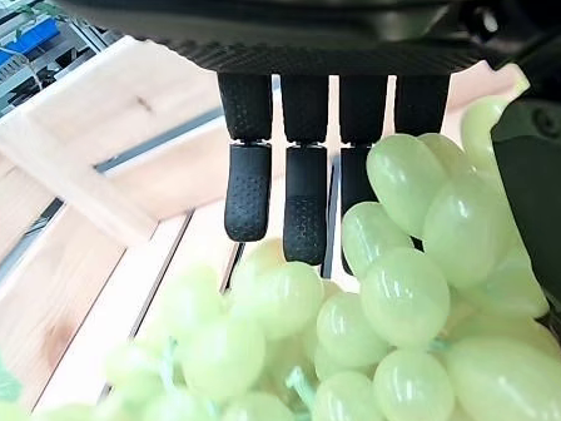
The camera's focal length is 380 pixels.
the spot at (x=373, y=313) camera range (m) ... 0.074
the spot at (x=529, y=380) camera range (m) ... 0.065
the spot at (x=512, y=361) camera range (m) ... 0.068
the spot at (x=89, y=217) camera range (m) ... 0.325
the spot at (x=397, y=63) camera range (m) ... 0.071
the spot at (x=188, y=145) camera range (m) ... 0.310
